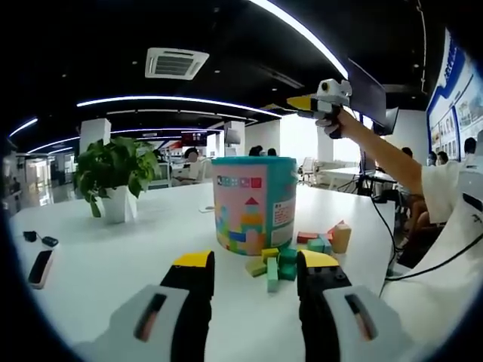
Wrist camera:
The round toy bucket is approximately 7 inches in width.
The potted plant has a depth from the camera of 14 inches.
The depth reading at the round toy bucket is 11 inches.
